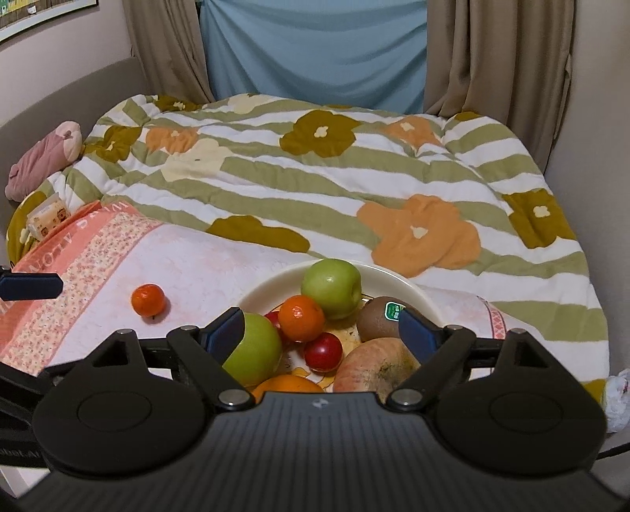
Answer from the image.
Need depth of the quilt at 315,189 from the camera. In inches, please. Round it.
About 28in.
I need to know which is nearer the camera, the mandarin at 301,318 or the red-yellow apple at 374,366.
The red-yellow apple.
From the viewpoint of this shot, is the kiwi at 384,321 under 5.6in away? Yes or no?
No.
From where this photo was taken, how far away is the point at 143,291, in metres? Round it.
About 0.26m.
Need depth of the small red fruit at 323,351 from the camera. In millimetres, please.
About 219mm.
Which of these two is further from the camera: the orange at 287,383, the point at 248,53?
The point at 248,53.
